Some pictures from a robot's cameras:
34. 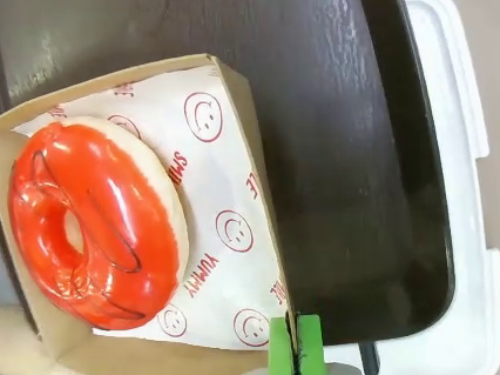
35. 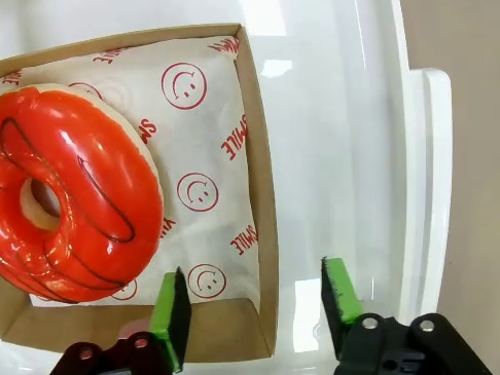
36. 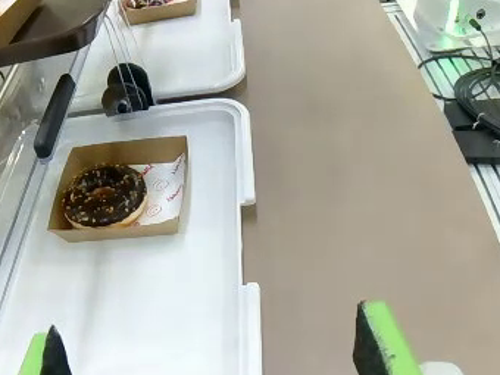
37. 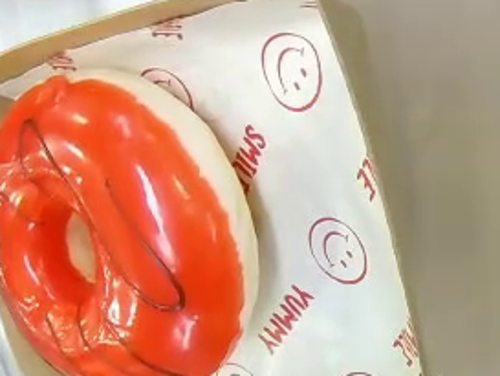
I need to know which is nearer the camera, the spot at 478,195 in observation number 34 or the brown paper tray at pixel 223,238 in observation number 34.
the brown paper tray at pixel 223,238 in observation number 34
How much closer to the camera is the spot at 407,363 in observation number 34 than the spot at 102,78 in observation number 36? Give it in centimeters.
29.2 cm
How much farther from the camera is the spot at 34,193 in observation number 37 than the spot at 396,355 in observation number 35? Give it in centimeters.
7.7 cm
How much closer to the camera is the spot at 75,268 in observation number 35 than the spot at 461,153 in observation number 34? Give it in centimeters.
26.2 cm
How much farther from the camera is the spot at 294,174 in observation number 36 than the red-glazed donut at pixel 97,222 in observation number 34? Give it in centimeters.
44.5 cm
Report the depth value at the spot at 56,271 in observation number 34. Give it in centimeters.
16.8 cm
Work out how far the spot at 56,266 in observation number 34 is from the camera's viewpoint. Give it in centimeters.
16.8 cm
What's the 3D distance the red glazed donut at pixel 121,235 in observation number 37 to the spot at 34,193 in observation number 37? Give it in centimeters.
3.4 cm
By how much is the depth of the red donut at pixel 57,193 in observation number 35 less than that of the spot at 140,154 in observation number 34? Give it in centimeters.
3.0 cm
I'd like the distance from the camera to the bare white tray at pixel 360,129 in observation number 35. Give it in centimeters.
14.5 cm
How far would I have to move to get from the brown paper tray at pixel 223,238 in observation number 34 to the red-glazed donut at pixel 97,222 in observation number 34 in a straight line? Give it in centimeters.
4.9 cm
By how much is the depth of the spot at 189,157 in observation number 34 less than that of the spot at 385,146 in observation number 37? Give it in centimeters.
24.5 cm
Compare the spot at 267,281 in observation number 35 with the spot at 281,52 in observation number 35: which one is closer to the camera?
the spot at 281,52 in observation number 35
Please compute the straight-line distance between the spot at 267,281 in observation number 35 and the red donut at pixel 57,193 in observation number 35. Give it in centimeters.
9.2 cm
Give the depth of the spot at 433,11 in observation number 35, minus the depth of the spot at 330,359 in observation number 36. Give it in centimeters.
-30.5 cm
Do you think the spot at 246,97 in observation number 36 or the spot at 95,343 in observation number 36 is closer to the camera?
the spot at 95,343 in observation number 36
